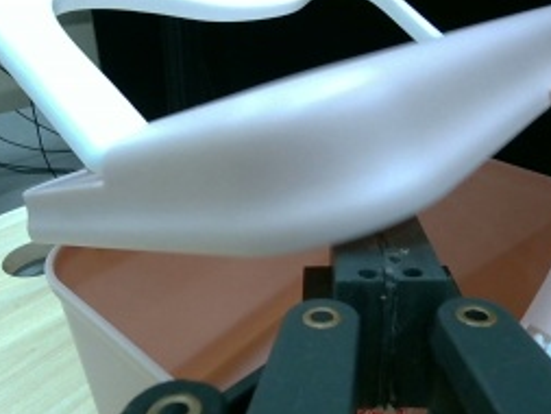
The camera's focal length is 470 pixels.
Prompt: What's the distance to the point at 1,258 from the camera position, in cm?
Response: 39.4cm

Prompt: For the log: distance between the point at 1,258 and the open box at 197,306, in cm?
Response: 21.4cm

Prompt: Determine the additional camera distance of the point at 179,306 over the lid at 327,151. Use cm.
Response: 16.9cm

